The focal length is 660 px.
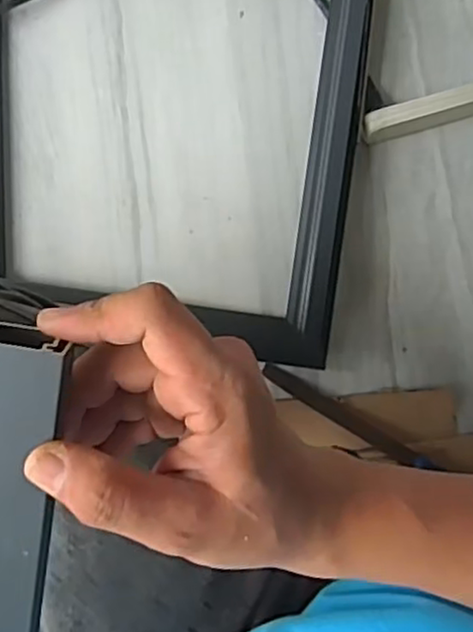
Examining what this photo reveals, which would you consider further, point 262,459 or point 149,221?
point 149,221

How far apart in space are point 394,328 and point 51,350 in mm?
597

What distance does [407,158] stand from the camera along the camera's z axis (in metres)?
0.759

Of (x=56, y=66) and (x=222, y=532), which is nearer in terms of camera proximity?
(x=222, y=532)

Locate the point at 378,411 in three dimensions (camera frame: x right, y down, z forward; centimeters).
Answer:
(16.1, 10.6, 77.2)

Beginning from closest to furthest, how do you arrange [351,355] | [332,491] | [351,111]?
[332,491] → [351,111] → [351,355]

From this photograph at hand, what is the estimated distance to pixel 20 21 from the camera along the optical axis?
0.713m

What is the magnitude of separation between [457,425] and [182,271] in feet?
1.195

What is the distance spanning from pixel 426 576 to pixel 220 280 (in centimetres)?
50.6

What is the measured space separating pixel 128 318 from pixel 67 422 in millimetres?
58

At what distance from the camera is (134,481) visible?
0.237m

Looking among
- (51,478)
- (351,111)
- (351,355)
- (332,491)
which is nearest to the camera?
(51,478)

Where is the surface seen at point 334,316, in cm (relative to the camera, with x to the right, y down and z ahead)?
(11.2, 0.0, 76.1)

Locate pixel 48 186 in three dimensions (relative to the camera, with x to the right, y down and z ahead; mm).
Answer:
(-214, -147, 738)

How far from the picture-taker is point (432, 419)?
78.3 cm

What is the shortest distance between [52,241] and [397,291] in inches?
15.76

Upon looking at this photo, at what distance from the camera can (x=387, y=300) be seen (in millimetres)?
770

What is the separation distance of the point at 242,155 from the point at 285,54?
127 millimetres

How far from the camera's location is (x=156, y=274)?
74.7cm

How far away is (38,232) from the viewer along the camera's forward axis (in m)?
0.745

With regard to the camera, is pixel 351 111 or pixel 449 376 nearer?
pixel 351 111

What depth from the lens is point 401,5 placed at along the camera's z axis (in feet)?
2.454

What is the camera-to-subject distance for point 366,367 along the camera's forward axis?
0.770 m
